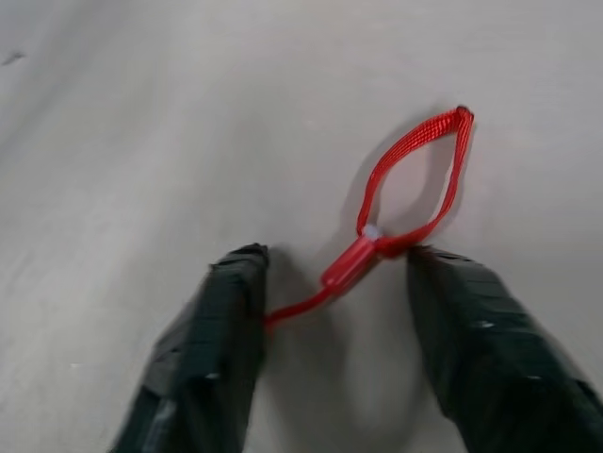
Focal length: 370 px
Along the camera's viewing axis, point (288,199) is 115 mm out.
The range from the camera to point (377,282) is 99 mm.
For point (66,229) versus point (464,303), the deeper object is point (66,229).
